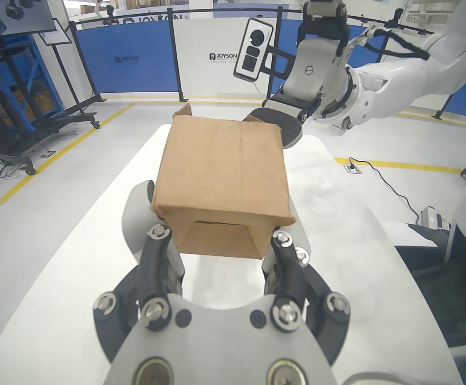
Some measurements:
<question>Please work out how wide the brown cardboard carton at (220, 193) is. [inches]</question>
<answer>~3.0 inches</answer>
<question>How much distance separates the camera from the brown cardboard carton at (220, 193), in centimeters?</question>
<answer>~9.9 centimeters</answer>
